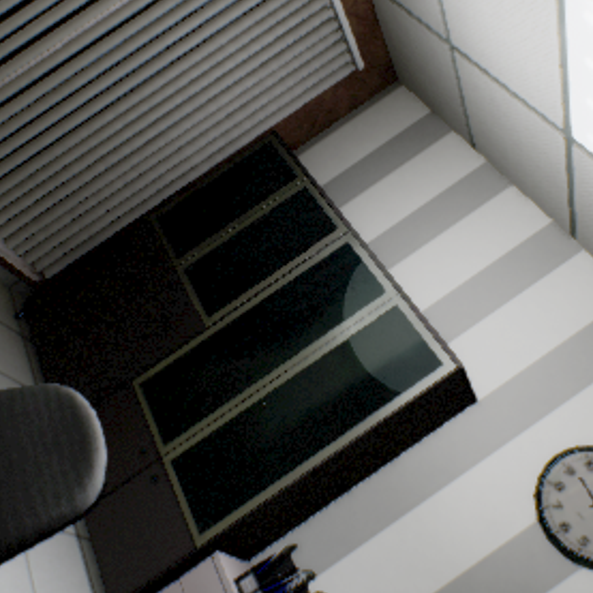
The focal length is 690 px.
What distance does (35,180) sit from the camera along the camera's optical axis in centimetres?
432

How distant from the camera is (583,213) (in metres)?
3.77

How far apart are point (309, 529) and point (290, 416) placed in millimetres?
725

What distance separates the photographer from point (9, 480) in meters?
1.80

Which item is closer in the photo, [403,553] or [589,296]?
[403,553]

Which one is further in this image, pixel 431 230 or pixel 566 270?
pixel 431 230

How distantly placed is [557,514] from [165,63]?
131 inches

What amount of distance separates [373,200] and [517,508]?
7.34 ft

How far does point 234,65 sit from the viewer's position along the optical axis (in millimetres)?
4350

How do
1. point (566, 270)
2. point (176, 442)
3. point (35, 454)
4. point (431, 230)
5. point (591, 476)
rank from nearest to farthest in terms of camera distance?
point (35, 454), point (591, 476), point (176, 442), point (566, 270), point (431, 230)

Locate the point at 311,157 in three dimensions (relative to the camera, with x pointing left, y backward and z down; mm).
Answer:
(-122, -5244, -1096)

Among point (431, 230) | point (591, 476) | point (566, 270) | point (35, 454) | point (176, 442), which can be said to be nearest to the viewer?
point (35, 454)

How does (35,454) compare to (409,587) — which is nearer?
(35,454)

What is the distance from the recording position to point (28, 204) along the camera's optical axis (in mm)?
4405

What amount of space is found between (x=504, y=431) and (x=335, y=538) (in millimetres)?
1096

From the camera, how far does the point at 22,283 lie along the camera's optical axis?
5.02m

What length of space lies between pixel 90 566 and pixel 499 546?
84.4 inches

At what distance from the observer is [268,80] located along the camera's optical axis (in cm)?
459

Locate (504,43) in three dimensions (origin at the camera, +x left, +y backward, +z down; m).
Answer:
(-1.04, -3.31, -1.27)

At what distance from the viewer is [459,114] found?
178 inches

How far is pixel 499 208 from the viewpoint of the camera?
14.6 feet

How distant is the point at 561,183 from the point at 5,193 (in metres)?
3.39

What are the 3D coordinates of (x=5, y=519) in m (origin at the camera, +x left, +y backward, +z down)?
(0.70, -1.72, 0.53)
